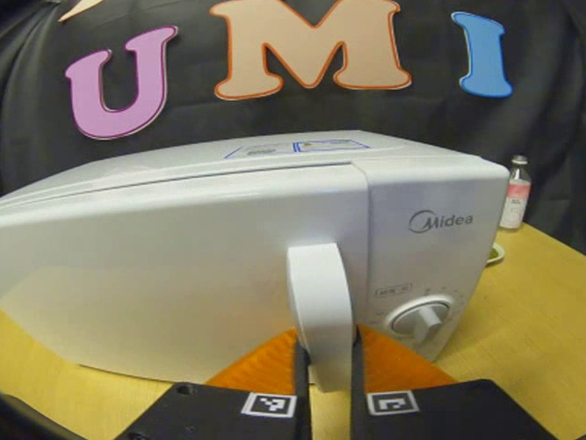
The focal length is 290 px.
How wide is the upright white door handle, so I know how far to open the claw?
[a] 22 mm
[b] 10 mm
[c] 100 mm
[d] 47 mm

a

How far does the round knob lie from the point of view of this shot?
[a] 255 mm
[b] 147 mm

b

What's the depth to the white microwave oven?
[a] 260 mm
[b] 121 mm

b

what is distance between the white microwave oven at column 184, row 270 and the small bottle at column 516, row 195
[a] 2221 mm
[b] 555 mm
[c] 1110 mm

b

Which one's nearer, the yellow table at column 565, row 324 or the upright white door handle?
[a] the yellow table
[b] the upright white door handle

b

